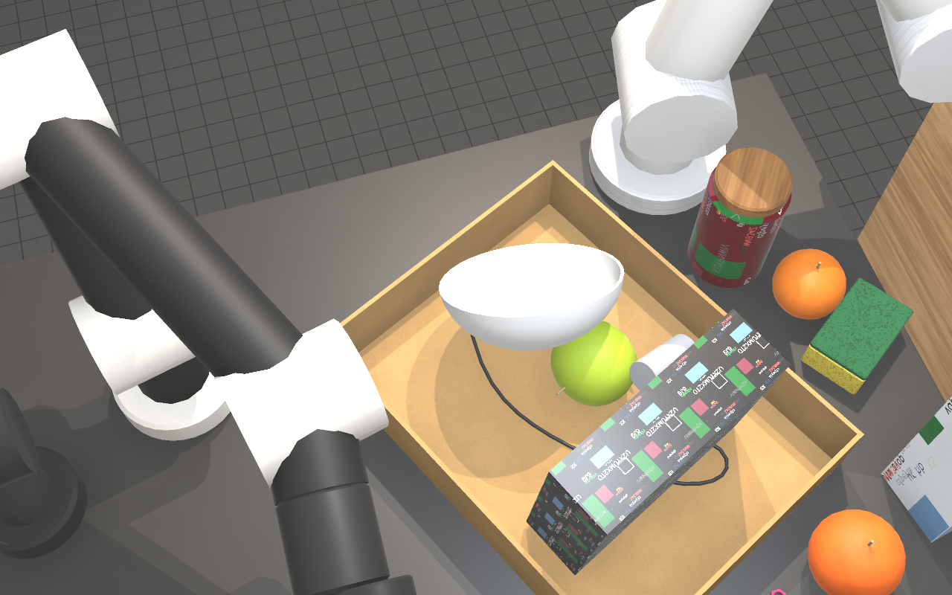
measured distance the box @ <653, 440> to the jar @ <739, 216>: 26.4 cm
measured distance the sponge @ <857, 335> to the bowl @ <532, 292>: 31.5 cm
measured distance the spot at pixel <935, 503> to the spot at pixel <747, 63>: 156.2 cm
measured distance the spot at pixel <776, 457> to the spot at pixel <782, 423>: 3.5 cm
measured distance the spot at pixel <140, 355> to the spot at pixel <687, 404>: 45.8 cm
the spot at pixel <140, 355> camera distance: 96.3 cm
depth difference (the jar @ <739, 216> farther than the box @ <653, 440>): 15.3 cm
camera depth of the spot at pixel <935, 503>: 100.5 cm
